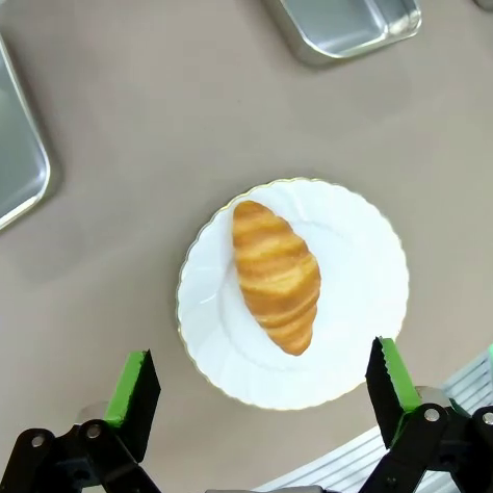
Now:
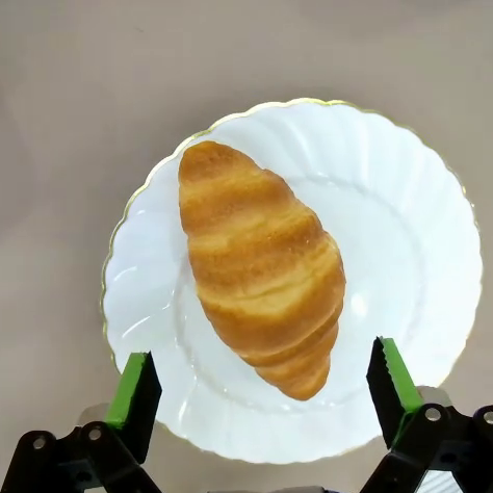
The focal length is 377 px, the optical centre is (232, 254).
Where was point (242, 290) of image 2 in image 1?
[268, 278]
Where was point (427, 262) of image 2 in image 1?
[371, 272]
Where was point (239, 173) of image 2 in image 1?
[267, 217]
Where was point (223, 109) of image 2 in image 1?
[253, 180]
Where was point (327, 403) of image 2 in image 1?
[310, 364]
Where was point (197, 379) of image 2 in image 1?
[229, 343]
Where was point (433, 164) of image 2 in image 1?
[373, 214]
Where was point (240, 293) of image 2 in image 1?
[267, 280]
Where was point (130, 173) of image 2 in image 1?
[198, 214]
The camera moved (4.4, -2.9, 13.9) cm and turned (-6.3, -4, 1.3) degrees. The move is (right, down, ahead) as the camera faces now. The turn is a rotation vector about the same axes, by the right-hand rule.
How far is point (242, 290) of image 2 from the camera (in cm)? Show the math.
In image 1: (268, 278)
Lens distortion: small
Corrected for the turn = (268, 278) rotated by (6.3, 4, -1.3) degrees = (295, 235)
Shift in y = 235 − 290 = -55 px
Pixels from centre = 235 − 254 = -19 px
Depth = (focal length × move down − pixels from centre × move ahead) ÷ shift = (377 × (-2.9) − (-19) × 13.9) ÷ (-55) = (-1093.3 − (-264.1)) ÷ (-55) = -829.2 ÷ (-55) = 15.1 cm
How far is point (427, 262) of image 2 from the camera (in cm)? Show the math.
In image 1: (371, 272)
Lens distortion: too large to triangulate
Estimated depth ≈ 20.3 cm
